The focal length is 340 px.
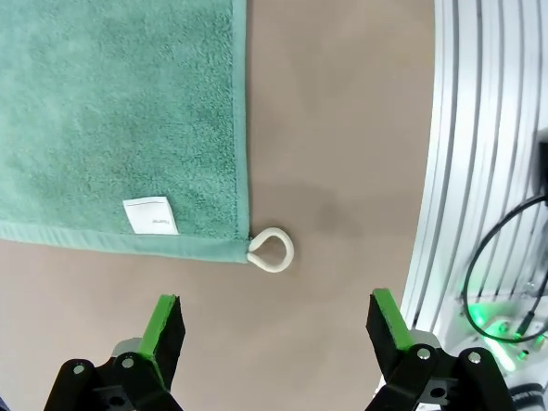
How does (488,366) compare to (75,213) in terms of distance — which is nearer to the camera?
(488,366)

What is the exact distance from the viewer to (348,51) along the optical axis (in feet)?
0.584

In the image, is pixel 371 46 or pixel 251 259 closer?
pixel 371 46

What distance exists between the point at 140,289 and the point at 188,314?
0.043 meters

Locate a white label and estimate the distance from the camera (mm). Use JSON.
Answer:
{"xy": [150, 217], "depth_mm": 226}

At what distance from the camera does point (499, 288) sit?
0.379 m

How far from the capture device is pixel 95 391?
3.26 inches

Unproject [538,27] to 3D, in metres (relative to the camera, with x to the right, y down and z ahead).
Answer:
(0.305, -0.207, 0.260)

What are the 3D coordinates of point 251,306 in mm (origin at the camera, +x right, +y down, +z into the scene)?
(-17, 76, 245)

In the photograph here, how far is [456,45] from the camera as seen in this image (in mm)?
287

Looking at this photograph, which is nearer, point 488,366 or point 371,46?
point 488,366

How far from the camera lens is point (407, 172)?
0.200 metres

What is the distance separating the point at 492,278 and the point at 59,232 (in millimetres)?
492

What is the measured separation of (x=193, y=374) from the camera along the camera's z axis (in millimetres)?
282

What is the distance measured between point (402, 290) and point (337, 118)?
5.27 inches

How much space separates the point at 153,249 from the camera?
0.771 ft

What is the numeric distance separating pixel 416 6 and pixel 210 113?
142 mm

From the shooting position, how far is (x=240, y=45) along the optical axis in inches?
7.15
